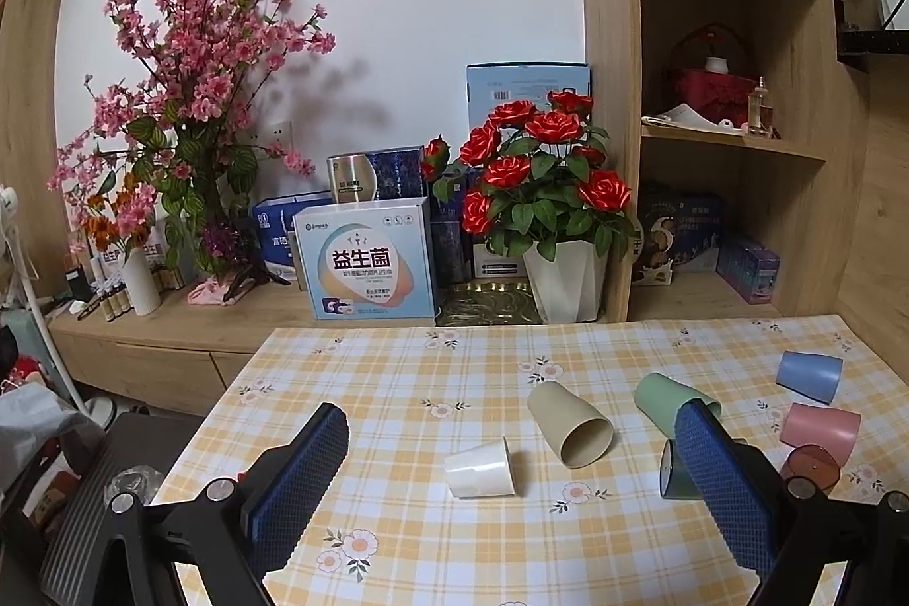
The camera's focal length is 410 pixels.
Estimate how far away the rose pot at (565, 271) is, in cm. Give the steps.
Physical size ~ 13.3 cm
Edge pixels: (531, 289), (602, 277)
Size in the image = sqrt((602 - 531)**2 + (289 - 277)**2) = 72 px
Distance from the camera = focal length * physical size / size in the image = 410 * 13.3 / 72 = 75.7 cm
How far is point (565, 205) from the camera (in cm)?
60.5
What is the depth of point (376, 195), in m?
0.834
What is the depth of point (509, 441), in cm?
48.6
